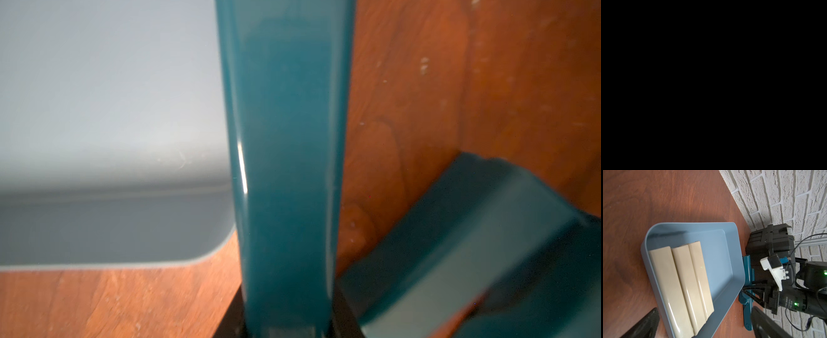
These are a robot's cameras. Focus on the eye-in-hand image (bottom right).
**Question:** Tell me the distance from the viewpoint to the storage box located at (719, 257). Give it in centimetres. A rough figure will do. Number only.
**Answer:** 28

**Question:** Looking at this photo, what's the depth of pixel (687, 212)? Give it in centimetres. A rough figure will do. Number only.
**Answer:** 20

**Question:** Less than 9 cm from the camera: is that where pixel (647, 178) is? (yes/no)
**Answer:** No.

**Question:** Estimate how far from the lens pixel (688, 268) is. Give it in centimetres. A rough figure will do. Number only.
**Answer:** 14

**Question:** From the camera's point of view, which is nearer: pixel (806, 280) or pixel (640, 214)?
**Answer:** pixel (640, 214)

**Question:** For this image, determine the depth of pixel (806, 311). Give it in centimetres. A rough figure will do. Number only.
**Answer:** 26

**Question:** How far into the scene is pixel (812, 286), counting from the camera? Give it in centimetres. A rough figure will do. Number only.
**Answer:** 27

